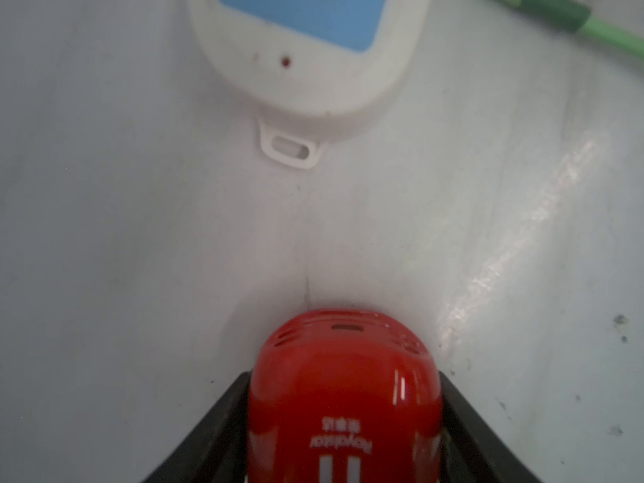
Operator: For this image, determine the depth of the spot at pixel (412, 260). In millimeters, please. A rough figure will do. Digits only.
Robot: 88
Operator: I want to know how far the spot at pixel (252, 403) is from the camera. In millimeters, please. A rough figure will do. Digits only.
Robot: 73
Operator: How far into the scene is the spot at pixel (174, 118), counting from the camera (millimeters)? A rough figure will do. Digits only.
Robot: 89
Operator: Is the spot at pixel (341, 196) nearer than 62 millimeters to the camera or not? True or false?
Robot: false
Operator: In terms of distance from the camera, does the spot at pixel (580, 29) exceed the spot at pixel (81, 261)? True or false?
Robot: false
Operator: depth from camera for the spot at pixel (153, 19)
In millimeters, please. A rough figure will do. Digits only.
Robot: 85
